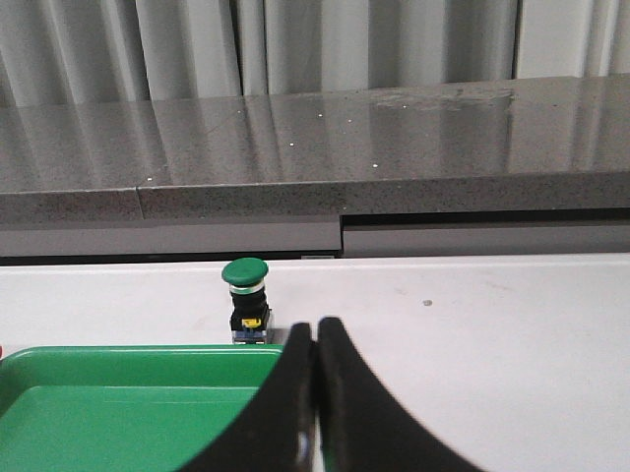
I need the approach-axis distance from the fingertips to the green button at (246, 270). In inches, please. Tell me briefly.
Approx. 10.3 inches.
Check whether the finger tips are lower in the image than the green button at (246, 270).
Yes.
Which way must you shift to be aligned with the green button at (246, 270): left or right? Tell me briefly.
Left.
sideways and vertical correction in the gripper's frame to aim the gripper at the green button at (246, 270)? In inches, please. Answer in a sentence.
The gripper should go 2.3 inches to the left and 4.1 inches down.
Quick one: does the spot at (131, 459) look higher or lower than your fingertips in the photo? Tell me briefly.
In the photo, the spot at (131, 459) appears lower than the fingertips.
